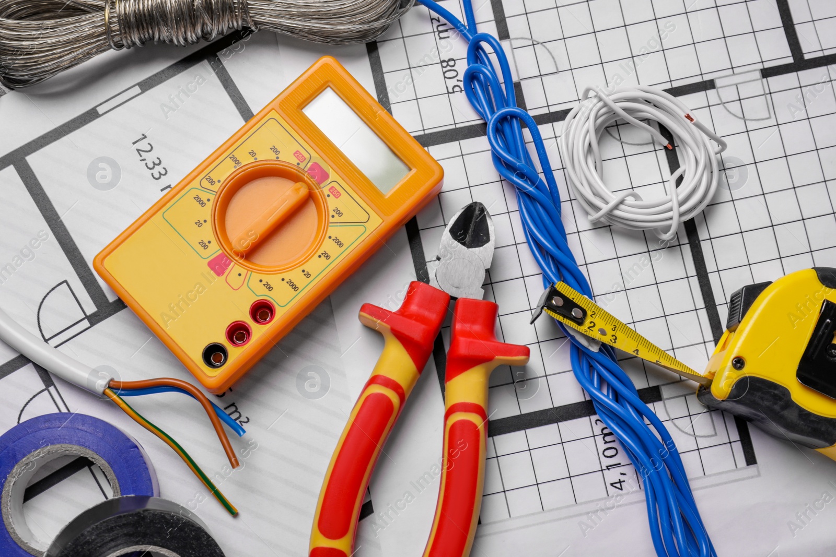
Test: the white coiled wire seen at column 631, row 200 width greater than 0.05 m?
a: No b: Yes
=> b
The green and yellow ground wire seen at column 173, row 447 — how long is it?
a: 0.153 m b: 0.070 m
=> b
The green and yellow ground wire seen at column 173, row 447 — how wide is it in reality?
=> 0.003 m
Let me know the depth of the digital multimeter seen at column 269, row 225.
a: 0.626 m b: 0.130 m c: 0.286 m
=> c
Can the hand, opened 0.1 m, get around the digital multimeter seen at column 269, row 225?
a: No b: Yes
=> b
Longest visible extent of the digital multimeter seen at column 269, row 225?
a: 0.064 m b: 0.125 m
=> b
